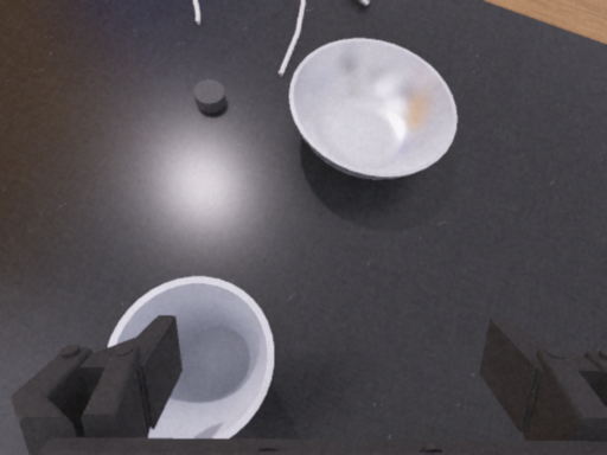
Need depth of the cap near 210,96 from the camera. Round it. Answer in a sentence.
The camera is separated from the cap near 210,96 by 12 inches.
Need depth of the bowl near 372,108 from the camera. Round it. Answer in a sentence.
The camera is separated from the bowl near 372,108 by 13 inches.
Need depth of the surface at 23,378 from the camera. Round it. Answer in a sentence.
The camera is separated from the surface at 23,378 by 9 inches.
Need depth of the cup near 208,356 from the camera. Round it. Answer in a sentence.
The camera is separated from the cup near 208,356 by 9 inches.
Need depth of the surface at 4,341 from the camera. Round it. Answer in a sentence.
The camera is separated from the surface at 4,341 by 9 inches.
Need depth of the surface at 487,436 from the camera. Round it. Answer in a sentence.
The camera is separated from the surface at 487,436 by 9 inches.
